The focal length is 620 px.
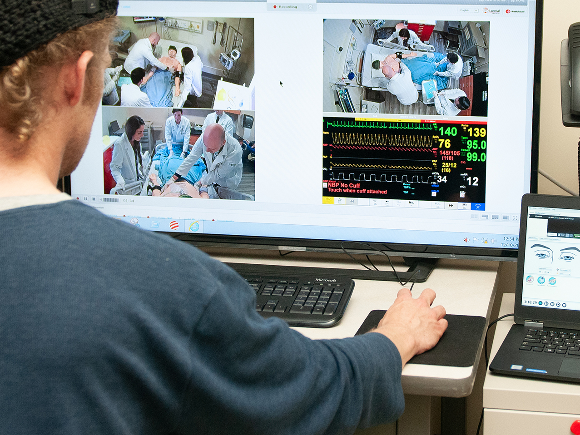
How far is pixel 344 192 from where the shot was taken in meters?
1.34

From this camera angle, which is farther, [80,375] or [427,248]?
[427,248]

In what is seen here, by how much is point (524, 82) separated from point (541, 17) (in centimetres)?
13

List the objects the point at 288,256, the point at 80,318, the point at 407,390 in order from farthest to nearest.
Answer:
1. the point at 288,256
2. the point at 407,390
3. the point at 80,318

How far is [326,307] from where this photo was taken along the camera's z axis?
3.61 feet

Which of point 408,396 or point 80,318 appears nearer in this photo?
point 80,318

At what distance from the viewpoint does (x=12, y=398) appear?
1.81 ft

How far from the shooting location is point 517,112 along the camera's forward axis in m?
1.23

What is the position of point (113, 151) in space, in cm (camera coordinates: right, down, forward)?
(-41, -15, 145)

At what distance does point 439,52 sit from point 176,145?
60cm

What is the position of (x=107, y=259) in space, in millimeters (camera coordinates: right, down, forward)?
(-167, 38, 582)

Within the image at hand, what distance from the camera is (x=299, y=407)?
2.26 feet

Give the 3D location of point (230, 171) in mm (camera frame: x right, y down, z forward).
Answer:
(-132, -102, 1388)

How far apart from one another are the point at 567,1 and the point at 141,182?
1044 millimetres

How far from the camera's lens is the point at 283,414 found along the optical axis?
2.21 feet

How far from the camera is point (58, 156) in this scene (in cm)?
70

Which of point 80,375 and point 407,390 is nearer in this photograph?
point 80,375

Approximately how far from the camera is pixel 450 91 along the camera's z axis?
125cm

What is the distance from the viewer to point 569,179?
56.5 inches

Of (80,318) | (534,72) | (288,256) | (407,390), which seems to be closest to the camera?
(80,318)

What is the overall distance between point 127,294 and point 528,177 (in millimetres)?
932

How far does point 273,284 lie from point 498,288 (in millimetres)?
582

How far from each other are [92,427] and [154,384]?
0.21 feet
